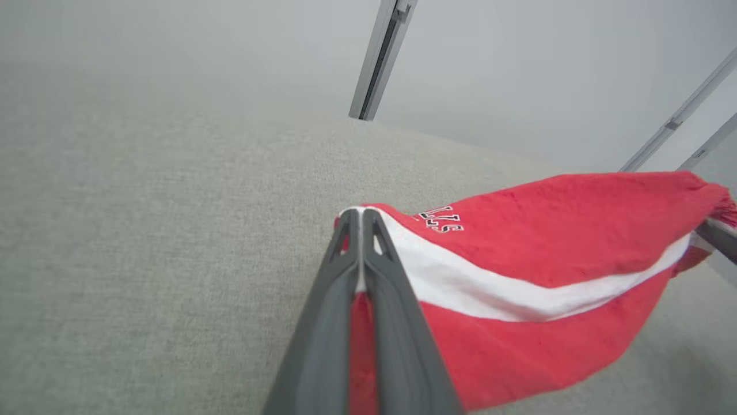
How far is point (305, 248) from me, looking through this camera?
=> ~7.5 in
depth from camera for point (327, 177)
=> ~10.1 in
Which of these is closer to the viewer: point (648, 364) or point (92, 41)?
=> point (648, 364)
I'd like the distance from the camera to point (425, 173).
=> ~12.3 in
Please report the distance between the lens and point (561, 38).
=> ~26.8 in
